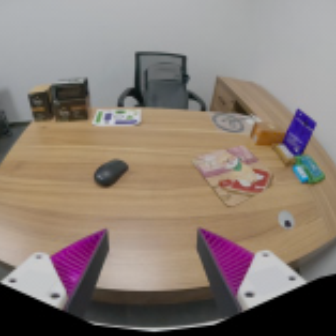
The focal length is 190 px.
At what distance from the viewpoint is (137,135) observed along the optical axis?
0.666 m

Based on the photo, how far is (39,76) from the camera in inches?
58.84

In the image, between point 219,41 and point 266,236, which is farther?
point 219,41

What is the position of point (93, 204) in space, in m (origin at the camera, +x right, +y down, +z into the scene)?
(-0.185, 0.092, 0.435)

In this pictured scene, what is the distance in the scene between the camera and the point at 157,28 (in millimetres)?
1395

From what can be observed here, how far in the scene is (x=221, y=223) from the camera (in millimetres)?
445

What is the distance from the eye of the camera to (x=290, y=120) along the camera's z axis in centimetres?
100.9

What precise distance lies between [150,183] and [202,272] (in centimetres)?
27.4

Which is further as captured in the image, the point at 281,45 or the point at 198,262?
the point at 281,45

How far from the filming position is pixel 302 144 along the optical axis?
666mm

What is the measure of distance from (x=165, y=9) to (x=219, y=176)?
5.396ft

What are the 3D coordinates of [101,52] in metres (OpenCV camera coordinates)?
(-0.627, -1.125, 1.485)

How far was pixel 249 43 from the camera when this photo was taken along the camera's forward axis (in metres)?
1.513

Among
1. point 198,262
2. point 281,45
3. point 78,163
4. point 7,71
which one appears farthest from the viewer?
point 7,71

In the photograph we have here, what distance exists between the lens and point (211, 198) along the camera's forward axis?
500 millimetres

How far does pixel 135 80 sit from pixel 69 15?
41.16 inches

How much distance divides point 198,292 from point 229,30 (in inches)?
80.67

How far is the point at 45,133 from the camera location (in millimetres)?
617

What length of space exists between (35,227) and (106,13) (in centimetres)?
181.1

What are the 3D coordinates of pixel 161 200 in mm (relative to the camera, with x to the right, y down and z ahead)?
(-16, 82, 476)

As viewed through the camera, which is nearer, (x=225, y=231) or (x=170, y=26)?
(x=225, y=231)

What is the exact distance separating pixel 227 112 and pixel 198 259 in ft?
3.909

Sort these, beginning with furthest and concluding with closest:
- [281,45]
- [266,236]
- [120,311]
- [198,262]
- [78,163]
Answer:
[281,45] > [120,311] > [78,163] > [266,236] > [198,262]
